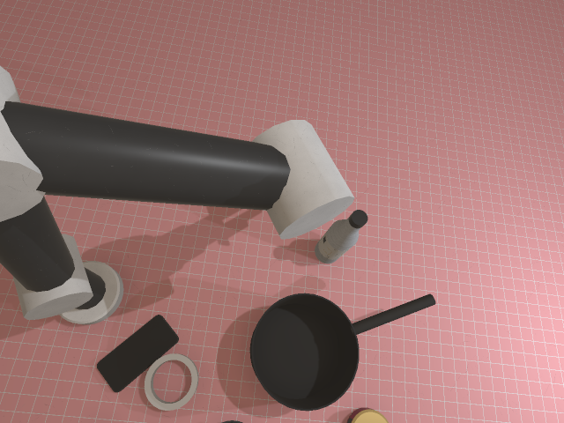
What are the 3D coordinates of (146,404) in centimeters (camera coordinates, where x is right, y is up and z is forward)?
(-25.9, -37.1, 68.3)

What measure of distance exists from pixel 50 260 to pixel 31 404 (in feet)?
1.312

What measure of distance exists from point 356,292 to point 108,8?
104.0cm

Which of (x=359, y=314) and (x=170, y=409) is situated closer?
(x=170, y=409)

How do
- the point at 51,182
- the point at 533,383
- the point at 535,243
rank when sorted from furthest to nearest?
1. the point at 535,243
2. the point at 533,383
3. the point at 51,182

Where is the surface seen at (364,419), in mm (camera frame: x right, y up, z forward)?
(160, -404, 693)

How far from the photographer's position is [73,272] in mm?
554

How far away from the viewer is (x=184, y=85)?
963 millimetres

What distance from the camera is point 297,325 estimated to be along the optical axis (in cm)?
77.0

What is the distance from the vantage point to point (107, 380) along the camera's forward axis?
682 mm

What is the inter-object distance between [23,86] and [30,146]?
0.826 meters

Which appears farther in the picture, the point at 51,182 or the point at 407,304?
the point at 407,304

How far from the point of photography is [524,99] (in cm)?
111.6

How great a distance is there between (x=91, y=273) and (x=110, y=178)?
442mm

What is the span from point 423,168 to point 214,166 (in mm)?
782

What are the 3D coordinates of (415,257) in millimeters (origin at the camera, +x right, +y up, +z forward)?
(326, -113, 870)

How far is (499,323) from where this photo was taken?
0.837 m

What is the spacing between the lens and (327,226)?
869 millimetres

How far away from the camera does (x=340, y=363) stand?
73.7cm

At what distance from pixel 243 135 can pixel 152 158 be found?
0.643 meters

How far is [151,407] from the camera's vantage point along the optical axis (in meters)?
0.682

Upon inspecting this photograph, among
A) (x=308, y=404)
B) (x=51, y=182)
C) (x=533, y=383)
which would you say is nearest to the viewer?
(x=51, y=182)
